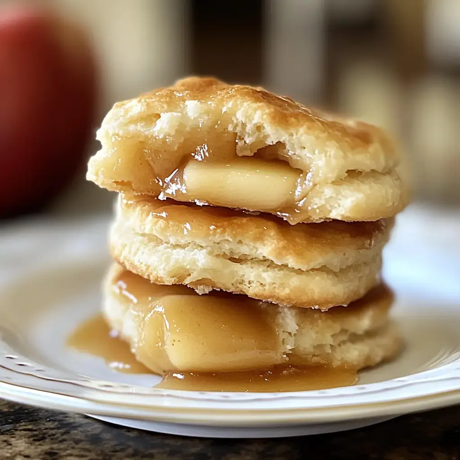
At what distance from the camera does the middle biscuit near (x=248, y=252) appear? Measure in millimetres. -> Approximately 219 millimetres.
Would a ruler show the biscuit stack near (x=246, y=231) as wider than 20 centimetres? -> Nope
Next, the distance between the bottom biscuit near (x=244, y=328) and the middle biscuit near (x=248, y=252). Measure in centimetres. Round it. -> Around 2 centimetres, point to point.
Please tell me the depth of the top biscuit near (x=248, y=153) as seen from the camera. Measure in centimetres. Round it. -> The top biscuit near (x=248, y=153) sits about 22 centimetres away.
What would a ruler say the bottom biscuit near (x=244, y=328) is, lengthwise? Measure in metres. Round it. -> 0.07 metres or so.
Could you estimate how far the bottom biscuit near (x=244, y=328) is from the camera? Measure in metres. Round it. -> Looks like 0.22 metres.
